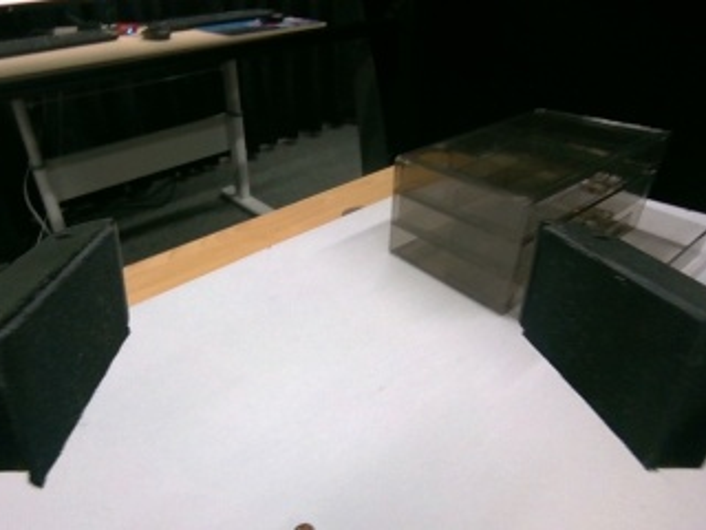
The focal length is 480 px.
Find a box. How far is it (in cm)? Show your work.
Pixel: (550, 166)
Endpoints: (392, 253), (658, 165)
Size in the image = √((658 - 392)² + (253 - 165)²) = 280 px
Real size ≈ 27.1 cm
Distance = focal length · real size / size in the image = 480 · 27.1 / 280 = 46.5 cm
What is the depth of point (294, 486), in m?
0.28
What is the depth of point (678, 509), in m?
0.26
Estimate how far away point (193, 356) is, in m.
0.38
